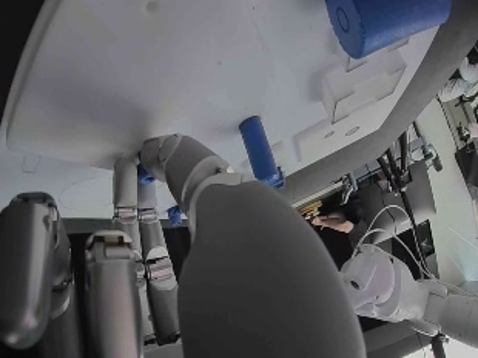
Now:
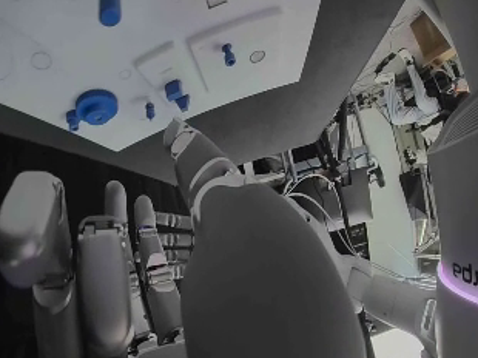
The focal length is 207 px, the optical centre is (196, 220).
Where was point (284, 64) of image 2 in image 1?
[371, 125]
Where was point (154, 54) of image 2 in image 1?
hidden
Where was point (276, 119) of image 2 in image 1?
[350, 157]
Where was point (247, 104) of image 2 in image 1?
[328, 156]
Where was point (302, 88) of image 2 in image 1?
[379, 131]
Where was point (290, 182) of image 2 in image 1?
[349, 190]
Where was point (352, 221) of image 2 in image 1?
[417, 220]
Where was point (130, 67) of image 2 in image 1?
[237, 167]
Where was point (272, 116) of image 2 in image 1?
[347, 156]
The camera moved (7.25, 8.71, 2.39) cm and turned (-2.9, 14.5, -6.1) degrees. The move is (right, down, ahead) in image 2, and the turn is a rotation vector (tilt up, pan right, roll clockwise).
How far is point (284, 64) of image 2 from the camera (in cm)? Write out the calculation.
In image 1: (371, 125)
Lens distortion: too large to triangulate
Depth by eye ≈ 26.6 cm
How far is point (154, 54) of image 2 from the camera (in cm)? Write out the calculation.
In image 1: hidden, so can't triangulate
Depth by eye ≈ 20.7 cm
